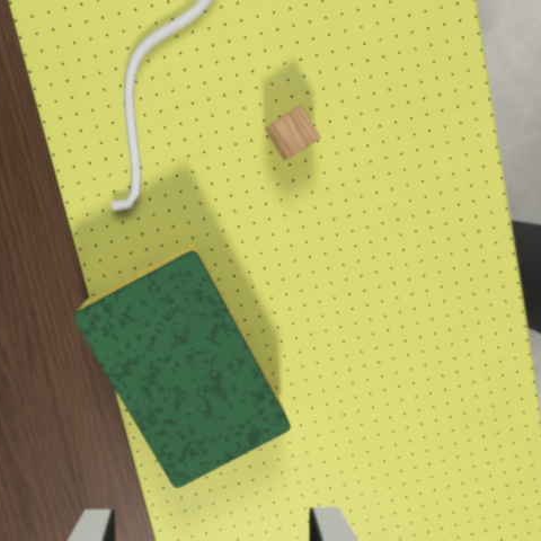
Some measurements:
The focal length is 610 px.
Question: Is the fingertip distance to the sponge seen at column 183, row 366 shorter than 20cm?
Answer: yep

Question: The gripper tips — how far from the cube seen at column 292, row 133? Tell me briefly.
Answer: 20.8cm, roughly.

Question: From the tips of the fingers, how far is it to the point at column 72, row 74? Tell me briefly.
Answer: approx 24.3cm

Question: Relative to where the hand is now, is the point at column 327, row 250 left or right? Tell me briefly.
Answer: Right, I think.

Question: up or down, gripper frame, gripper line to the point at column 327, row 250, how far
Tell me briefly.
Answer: Estimate: 3.7cm up.

